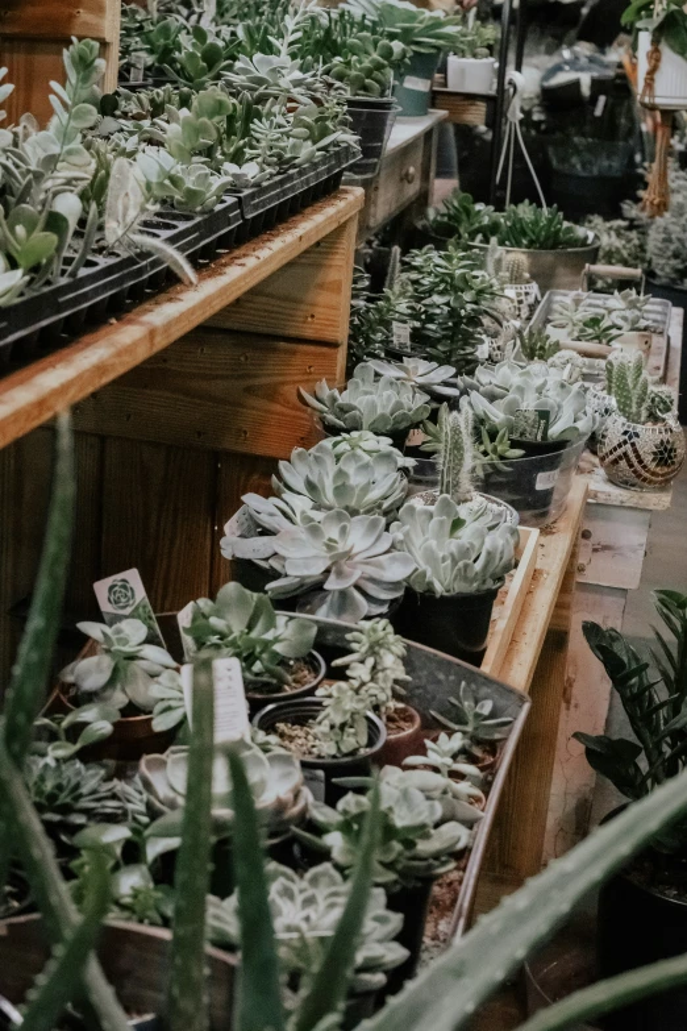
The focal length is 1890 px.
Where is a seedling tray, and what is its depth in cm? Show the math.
Pixel: (292, 191)
Edge pixels: (238, 235), (357, 152)
Span in pixels = √((357 - 238)² + (235 - 152)²) = 145 px
Actual span ≈ 16.8 cm
Distance from the camera = focal length · actual span / span in pixels = 1890 · 16.8 / 145 = 219.0 cm
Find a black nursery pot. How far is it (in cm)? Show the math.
Pixel: (324, 766)
Edge pixels: (267, 706), (369, 776)
Span in pixels = √((369 - 267)² + (776 - 706)²) = 124 px
Actual span ≈ 11.1 cm
Distance from the camera = focal length · actual span / span in pixels = 1890 · 11.1 / 124 = 169.2 cm
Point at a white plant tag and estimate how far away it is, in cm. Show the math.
Pixel: (223, 699)
Edge pixels: (212, 662), (237, 740)
Span in pixels = √((237 - 212)² + (740 - 662)²) = 82 px
Actual span ≈ 7.1 cm
Distance from the camera = focal length · actual span / span in pixels = 1890 · 7.1 / 82 = 163.6 cm
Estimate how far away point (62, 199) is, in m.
1.62
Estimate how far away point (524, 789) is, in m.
2.80
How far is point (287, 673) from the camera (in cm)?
182.1
